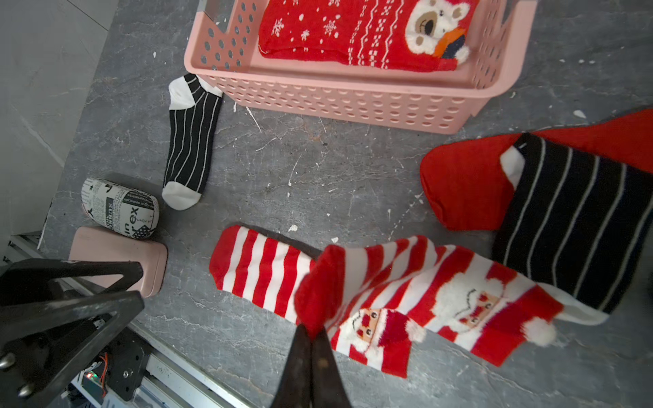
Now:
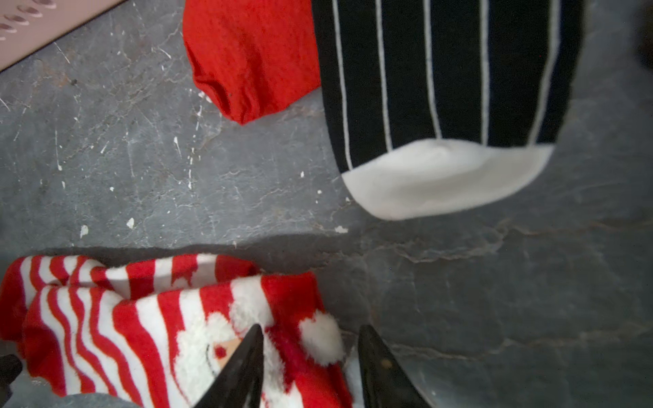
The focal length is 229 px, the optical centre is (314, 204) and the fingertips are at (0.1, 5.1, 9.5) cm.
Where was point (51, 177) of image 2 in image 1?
[279, 186]
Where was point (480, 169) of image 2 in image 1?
[569, 306]
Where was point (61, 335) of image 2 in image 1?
[256, 277]
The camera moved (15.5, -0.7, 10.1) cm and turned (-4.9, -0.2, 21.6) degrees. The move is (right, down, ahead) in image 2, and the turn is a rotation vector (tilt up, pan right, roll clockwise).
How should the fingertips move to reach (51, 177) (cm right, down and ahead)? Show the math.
In image 1: (279, 186)
Lens distortion: small
Corrected for the turn = (279, 186) rotated by (4.9, 0.2, -21.6) degrees = (272, 181)
Parallax in x = 272 - 51 = 221 px
Pixels from centre = 272 - 314 = -42 px
Depth = (focal length * move right - pixels from centre * move ahead) / parallax = (229 * 15.5 - (-42) * 10.1) / 221 = (3549.5 - (-424.2)) / 221 = 3973.7 / 221 = 18.0 cm
Right of the camera = (x - centre x) * depth / focal length = (51 - 314) * 18.0 / 229 = -20.7 cm
Down from the camera = (y - centre y) * depth / focal length = (177 - 204) * 18.0 / 229 = -2.1 cm
From the fingertips = (right, down, depth) - fingertips = (-20.7, -2.1, 18.0) - (0.1, 5.1, 9.5) = (-20.8, -7.2, 8.5) cm
Would closing now pinch that exact spot? no
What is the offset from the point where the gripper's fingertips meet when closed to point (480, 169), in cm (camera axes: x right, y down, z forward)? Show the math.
In image 1: (569, 306)
Lens distortion: small
Corrected for the turn = (569, 306) rotated by (4.9, 0.2, -21.6) degrees = (583, 186)
Parallax in x = 583 - 480 = 103 px
Pixels from centre = 583 - 314 = 269 px
Depth = (focal length * move right - pixels from centre * move ahead) / parallax = (229 * 15.5 - 269 * 10.1) / 103 = (3549.5 - 2716.9) / 103 = 832.6 / 103 = 8.1 cm
Right of the camera = (x - centre x) * depth / focal length = (480 - 314) * 8.1 / 229 = 5.9 cm
Down from the camera = (y - centre y) * depth / focal length = (169 - 204) * 8.1 / 229 = -1.2 cm
From the fingertips = (right, down, depth) - fingertips = (5.9, -1.2, 8.1) - (0.1, 5.1, 9.5) = (5.8, -6.3, -1.4) cm
Would closing now pinch that exact spot? no
